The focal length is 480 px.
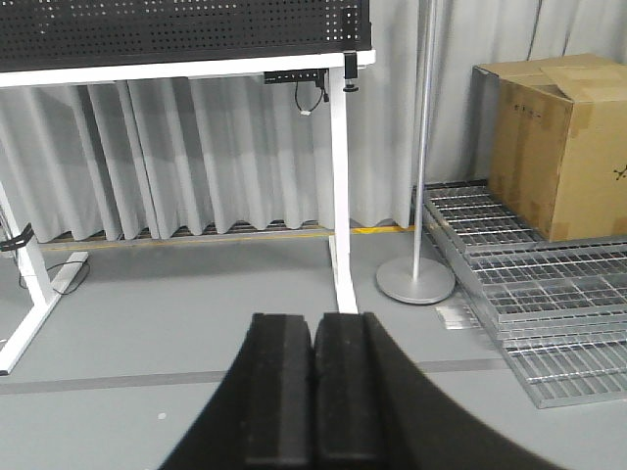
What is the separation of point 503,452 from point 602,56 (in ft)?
7.745

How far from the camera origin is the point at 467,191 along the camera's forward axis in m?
1.993

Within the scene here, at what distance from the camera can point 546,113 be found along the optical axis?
4.863ft

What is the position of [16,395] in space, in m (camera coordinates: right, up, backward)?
(-0.825, -0.493, -1.367)

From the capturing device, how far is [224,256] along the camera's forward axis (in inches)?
78.22

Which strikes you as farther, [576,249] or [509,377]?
[576,249]

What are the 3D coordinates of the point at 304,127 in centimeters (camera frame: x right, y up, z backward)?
(-3.2, 36.3, -193.2)

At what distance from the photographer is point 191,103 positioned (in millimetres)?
1864

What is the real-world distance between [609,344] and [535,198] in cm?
48.2

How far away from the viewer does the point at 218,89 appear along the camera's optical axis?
1.855 metres

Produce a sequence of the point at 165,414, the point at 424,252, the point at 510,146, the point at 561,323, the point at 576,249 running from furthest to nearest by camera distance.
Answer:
1. the point at 424,252
2. the point at 510,146
3. the point at 576,249
4. the point at 561,323
5. the point at 165,414

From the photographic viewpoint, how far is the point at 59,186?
1.979 metres

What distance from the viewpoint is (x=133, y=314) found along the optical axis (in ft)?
5.480

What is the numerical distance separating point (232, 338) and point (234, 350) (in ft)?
0.321

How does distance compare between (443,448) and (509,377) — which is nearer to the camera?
(443,448)

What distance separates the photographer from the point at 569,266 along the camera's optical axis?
156.3 centimetres

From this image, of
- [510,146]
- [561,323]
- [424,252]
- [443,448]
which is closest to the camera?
[443,448]

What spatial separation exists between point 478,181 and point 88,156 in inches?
65.25

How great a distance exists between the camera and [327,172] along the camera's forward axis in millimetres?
1987

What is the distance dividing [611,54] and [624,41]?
0.064 meters

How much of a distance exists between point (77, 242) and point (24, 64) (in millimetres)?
1135

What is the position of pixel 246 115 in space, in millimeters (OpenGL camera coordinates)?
(-254, 401, -1876)

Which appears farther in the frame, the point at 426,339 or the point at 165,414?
the point at 426,339
